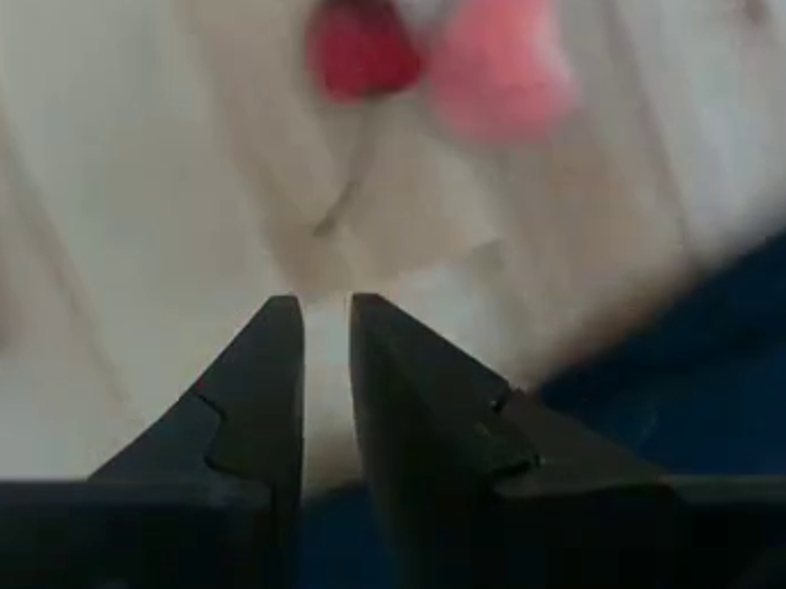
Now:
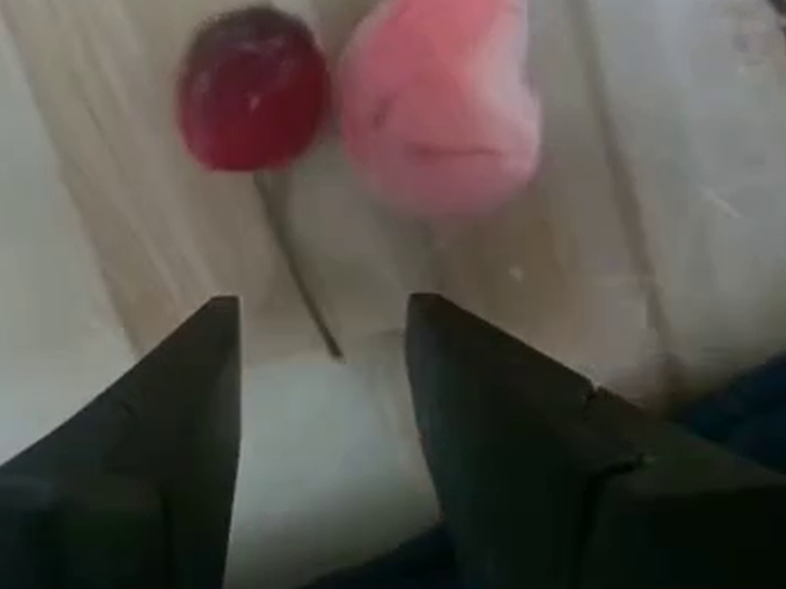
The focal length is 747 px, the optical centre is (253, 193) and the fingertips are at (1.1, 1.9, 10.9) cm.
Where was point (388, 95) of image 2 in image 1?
[468, 56]
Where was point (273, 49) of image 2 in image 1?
[380, 13]
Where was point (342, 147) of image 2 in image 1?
[436, 91]
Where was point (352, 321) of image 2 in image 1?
[451, 236]
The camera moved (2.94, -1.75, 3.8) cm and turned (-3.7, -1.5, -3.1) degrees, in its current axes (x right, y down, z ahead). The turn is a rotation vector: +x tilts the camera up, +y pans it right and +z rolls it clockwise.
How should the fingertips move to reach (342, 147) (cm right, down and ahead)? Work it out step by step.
Match in image 1: (436, 91)
Lens distortion: small
Corrected for the turn = (436, 91) rotated by (3.7, 1.5, 3.1) degrees = (466, 51)
Parallax in x = 466 - 342 = 124 px
Pixels from centre = 466 - 253 = 213 px
Depth = (focal length * move right - pixels from centre * move ahead) / parallax = (747 * 2.94 - 213 * 3.8) / 124 = (2196.18 - 809.4) / 124 = 1386.78 / 124 = 11.2 cm
Right of the camera = (x - centre x) * depth / focal length = (342 - 253) * 11.2 / 747 = 1.3 cm
Down from the camera = (y - centre y) * depth / focal length = (147 - 193) * 11.2 / 747 = -0.7 cm
Offset = (right, down, depth) - fingertips = (1.3, -0.7, 11.2) - (1.1, 1.9, 10.9) = (0.2, -2.6, 0.3) cm
If I closed now, would that point be between the fingertips? no
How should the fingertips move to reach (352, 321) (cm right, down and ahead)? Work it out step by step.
Match in image 1: (451, 236)
Lens distortion: small
Corrected for the turn = (451, 236) rotated by (3.7, 1.5, 3.1) degrees = (470, 199)
Parallax in y = 199 - 321 = -122 px
Pixels from centre = 199 - 193 = 6 px
Depth = (focal length * move down - pixels from centre * move ahead) / parallax = (747 * (-1.75) - 6 * 3.8) / (-122) = (-1307.25 - 22.8) / (-122) = -1330.05 / (-122) = 10.9 cm
Right of the camera = (x - centre x) * depth / focal length = (352 - 253) * 10.9 / 747 = 1.4 cm
Down from the camera = (y - centre y) * depth / focal length = (321 - 193) * 10.9 / 747 = 1.9 cm
Offset = (right, down, depth) - fingertips = (1.4, 1.9, 10.9) - (1.1, 1.9, 10.9) = (0.3, 0.0, 0.0) cm
If I closed now, would that point be between the fingertips? yes
